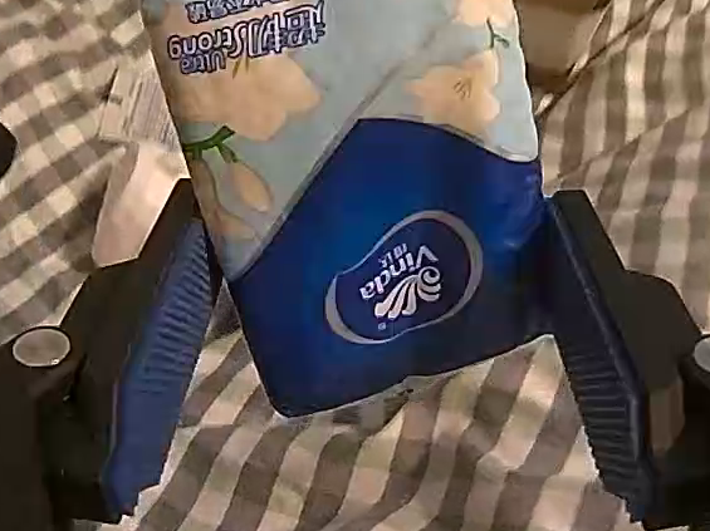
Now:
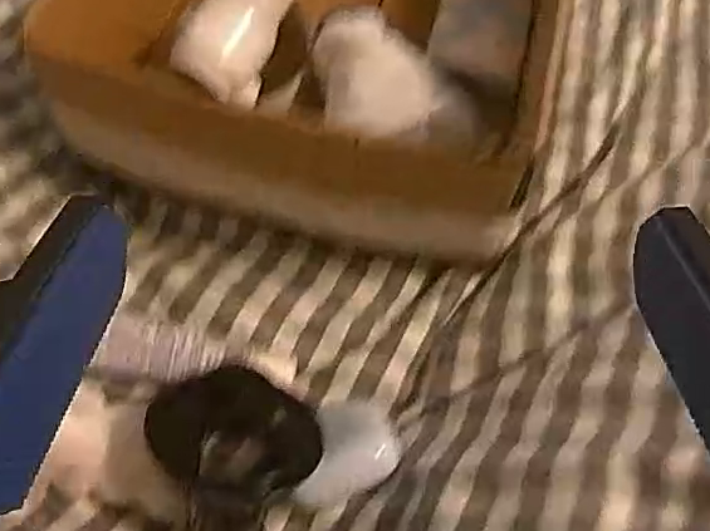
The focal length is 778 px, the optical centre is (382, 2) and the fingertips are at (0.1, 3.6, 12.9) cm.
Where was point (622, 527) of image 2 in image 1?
out of view
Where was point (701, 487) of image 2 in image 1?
out of view
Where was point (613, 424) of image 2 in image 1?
out of view
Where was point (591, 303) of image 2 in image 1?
[665, 107]
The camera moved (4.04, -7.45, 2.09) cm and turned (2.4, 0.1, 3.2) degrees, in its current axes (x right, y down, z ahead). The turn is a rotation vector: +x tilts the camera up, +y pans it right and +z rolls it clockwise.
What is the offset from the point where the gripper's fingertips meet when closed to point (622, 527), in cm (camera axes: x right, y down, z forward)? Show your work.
In image 1: out of view, so can't triangulate
Estimated depth: about 19.1 cm
Right of the camera: about 7.4 cm
Down from the camera: about 16.2 cm
Offset = (right, down, depth) - fingertips = (7.4, 16.2, 19.1) - (0.1, 3.6, 12.9) = (7.3, 12.6, 6.2) cm
Would the fingertips close on that exact spot? no
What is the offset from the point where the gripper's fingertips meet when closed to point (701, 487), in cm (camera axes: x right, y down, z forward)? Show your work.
In image 1: out of view, so can't triangulate
Estimated depth: about 19.3 cm
Right of the camera: about 10.0 cm
Down from the camera: about 15.2 cm
Offset = (right, down, depth) - fingertips = (10.0, 15.2, 19.3) - (0.1, 3.6, 12.9) = (9.9, 11.6, 6.4) cm
Would the fingertips close on that exact spot? no
